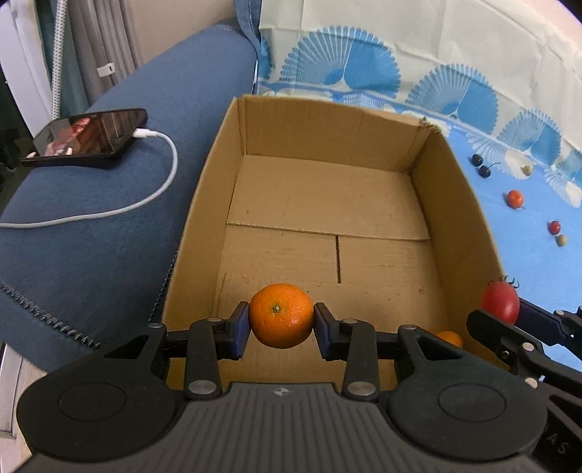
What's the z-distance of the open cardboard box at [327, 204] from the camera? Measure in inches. 13.9 in.
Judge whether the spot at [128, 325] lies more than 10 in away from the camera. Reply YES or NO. NO.
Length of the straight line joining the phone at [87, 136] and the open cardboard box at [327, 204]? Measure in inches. 11.8 in.
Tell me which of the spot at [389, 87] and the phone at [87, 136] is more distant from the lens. The spot at [389, 87].
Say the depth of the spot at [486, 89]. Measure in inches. 17.5 in.
